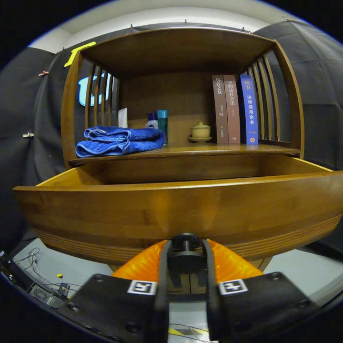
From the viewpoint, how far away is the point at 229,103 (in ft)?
1.36

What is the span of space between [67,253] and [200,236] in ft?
0.65

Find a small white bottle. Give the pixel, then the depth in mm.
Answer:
(151,122), 553 mm

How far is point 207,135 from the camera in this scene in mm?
516

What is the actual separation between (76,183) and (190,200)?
269 millimetres

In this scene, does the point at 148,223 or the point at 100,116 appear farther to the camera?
the point at 100,116

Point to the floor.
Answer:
(41,276)

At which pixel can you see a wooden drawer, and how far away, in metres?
(184,209), 0.132 metres

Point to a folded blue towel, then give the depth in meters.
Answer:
[118,140], 0.302 meters

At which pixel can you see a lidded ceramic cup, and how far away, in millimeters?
[200, 131], 509 millimeters

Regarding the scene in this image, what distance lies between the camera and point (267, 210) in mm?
127

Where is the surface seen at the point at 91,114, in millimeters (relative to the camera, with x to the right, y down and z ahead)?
(-262, -211, 426)

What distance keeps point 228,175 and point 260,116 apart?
0.27 m

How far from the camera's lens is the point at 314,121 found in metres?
0.54

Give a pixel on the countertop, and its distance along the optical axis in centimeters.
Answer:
(213,150), 27.7 centimeters

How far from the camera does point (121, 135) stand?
0.33 meters

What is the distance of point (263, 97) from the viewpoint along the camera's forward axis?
38.2cm

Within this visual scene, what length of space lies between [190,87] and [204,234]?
0.63 metres

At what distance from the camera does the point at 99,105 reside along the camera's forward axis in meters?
0.45

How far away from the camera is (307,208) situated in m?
0.12

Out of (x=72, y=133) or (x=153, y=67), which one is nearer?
(x=72, y=133)

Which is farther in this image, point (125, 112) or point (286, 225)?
point (125, 112)

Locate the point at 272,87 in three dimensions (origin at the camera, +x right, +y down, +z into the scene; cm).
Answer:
(27.6, -28.3, 31.0)
